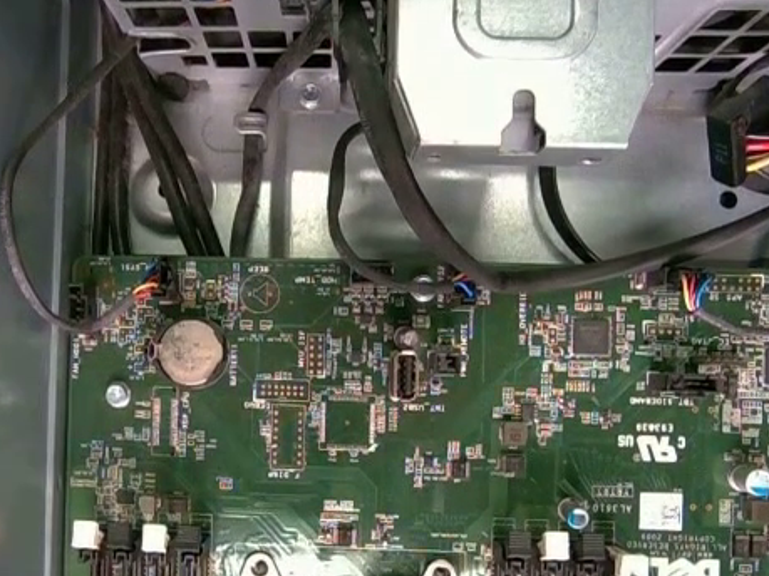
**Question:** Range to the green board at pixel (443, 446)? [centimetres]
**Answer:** Approximately 20.4 centimetres.

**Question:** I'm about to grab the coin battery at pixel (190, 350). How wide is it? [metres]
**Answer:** Approximately 0.020 metres.

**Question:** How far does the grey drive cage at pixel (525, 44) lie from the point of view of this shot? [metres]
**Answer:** Approximately 0.123 metres.

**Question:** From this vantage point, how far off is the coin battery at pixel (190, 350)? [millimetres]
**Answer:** Approximately 202 millimetres.

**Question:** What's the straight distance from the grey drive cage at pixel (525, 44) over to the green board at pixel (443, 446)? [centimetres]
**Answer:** Approximately 11.8 centimetres.

